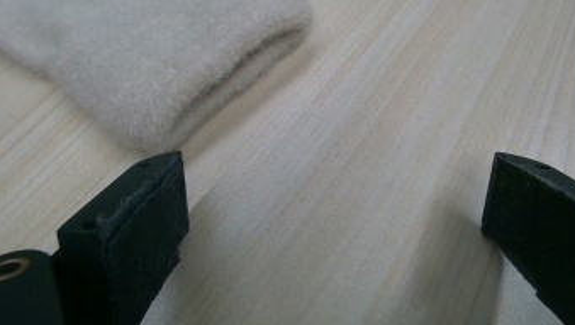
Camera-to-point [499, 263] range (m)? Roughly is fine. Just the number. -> 0.10
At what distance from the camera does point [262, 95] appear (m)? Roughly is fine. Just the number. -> 0.12
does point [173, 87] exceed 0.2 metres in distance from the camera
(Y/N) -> N
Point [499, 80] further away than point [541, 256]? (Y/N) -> Y
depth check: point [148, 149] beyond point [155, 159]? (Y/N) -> Y
